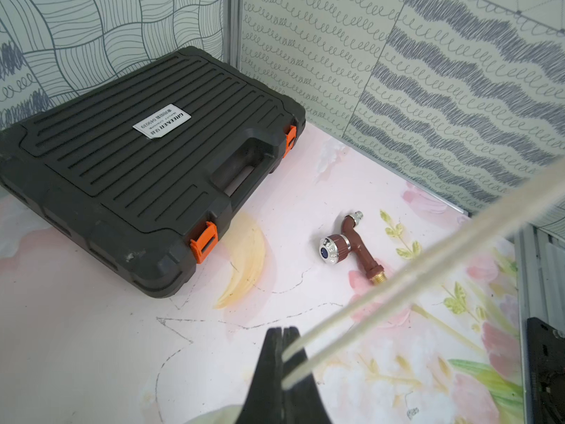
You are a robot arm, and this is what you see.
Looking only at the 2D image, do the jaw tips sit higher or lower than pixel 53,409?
In the 2D image, the jaw tips appear higher than pixel 53,409.
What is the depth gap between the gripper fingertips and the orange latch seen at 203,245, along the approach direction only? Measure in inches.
About 6.6 inches.
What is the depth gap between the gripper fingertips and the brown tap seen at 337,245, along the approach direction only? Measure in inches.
About 8.4 inches.
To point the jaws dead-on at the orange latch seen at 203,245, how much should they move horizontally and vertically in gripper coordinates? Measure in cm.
You'd move 9.2 centimeters left and 7.5 centimeters down.
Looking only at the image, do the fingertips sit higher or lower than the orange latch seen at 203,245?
The fingertips are lower in the image.
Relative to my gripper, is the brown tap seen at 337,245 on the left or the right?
The answer is right.
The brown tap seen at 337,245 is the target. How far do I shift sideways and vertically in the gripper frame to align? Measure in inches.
Go 3.1 inches right and 4.3 inches down.
